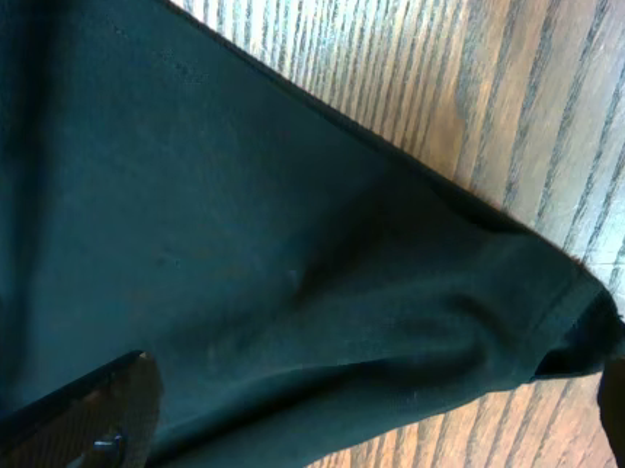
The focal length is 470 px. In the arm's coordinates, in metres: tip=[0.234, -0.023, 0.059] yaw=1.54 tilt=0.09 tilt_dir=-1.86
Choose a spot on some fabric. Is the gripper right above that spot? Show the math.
Fabric: pixel (169, 214)
Where the gripper would land: (398, 231)
Error right in the image ≈ -0.081 m
Error up in the image ≈ 0.001 m
Image right, in the arm's axes = (cos(yaw), sin(yaw)) = (cos(1.54), sin(1.54)) = (0.031, 1.000)
Image up, in the arm's axes = (-sin(yaw), cos(yaw)) = (-1.000, 0.031)
Move = error right × image right + error up × image up = -0.081 × (0.031, 1.000) + 0.001 × (-1.000, 0.031) = (-0.004, -0.081) m
Goal = tip + move = (0.234, -0.023) + (-0.004, -0.081) = (0.230, -0.104) m
Length of the move = √((-0.004)² + (-0.081)²) = 0.081 m
Lined up (within 0.02 m)? 0.081 ≥ 0.02, so no
